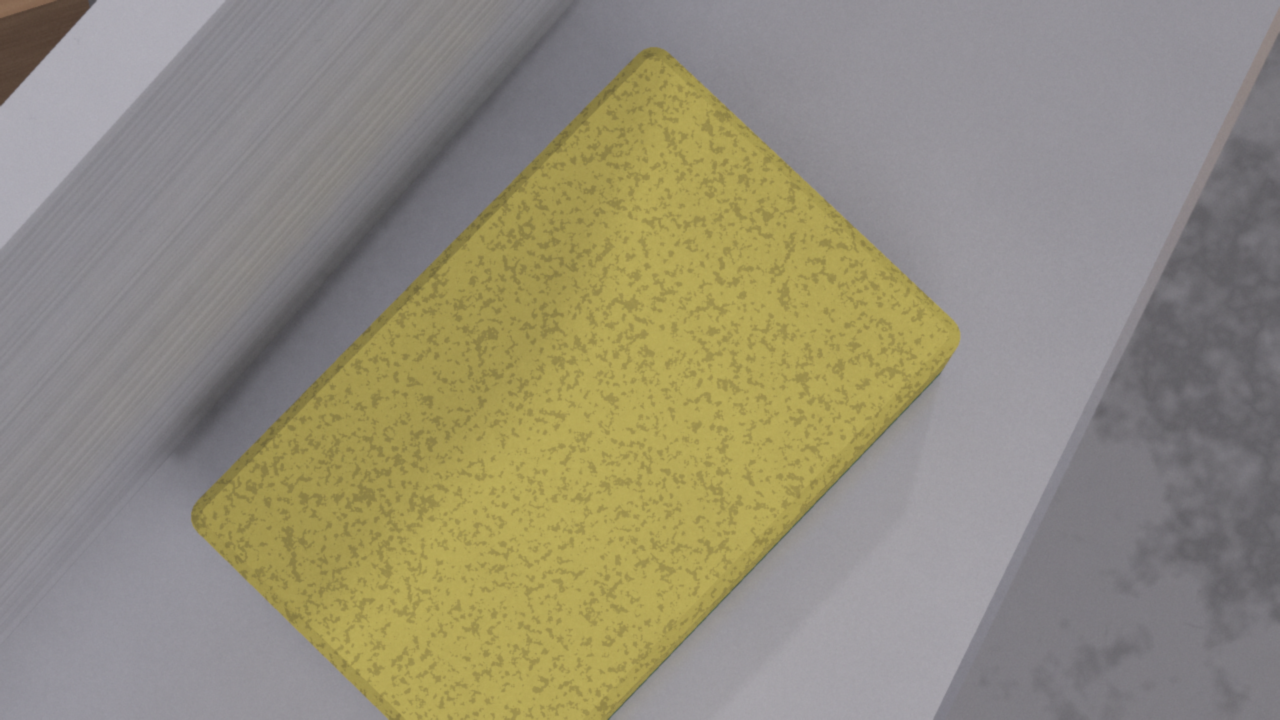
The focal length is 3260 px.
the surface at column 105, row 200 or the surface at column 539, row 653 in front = surface at column 105, row 200
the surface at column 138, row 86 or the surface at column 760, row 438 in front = surface at column 138, row 86
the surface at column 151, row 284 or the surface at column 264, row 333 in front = surface at column 151, row 284
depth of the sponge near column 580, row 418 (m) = 0.52
